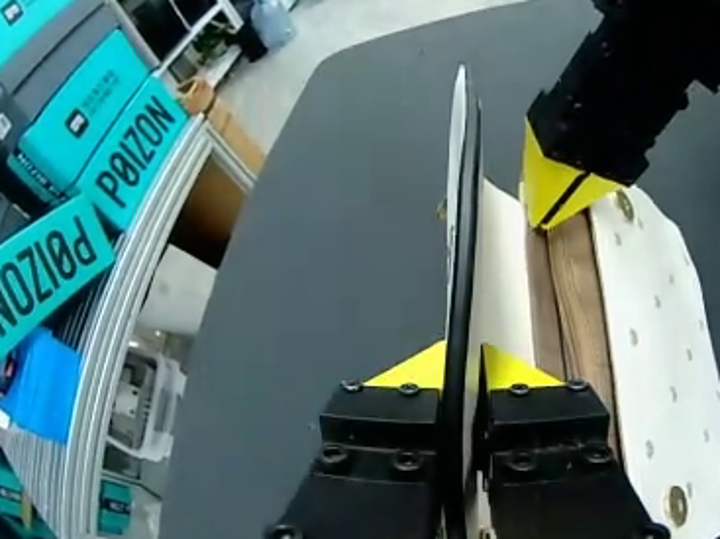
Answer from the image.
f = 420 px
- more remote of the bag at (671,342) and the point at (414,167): The point at (414,167)
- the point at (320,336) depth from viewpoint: 38.7 centimetres
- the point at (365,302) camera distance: 37.9 centimetres
